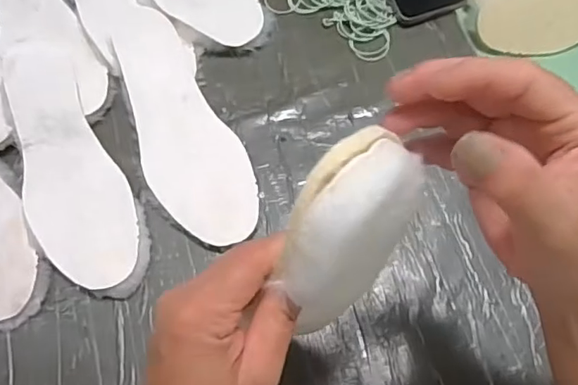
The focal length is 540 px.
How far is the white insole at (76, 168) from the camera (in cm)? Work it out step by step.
Edge pixels: (15, 49), (115, 288)
Physical size ≈ 24.1 cm
Size in pixels = √((115 − 15)² + (288 − 49)²) = 259 px
Distance from the camera = focal length × physical size / size in pixels = 540 × 24.1 / 259 = 50.2 cm
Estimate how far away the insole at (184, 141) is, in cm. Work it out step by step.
Edge pixels: (115, 23), (239, 242)
Physical size ≈ 24.4 cm
Size in pixels = √((239 − 115)² + (242 − 23)²) = 252 px
Distance from the camera = focal length × physical size / size in pixels = 540 × 24.4 / 252 = 52.3 cm
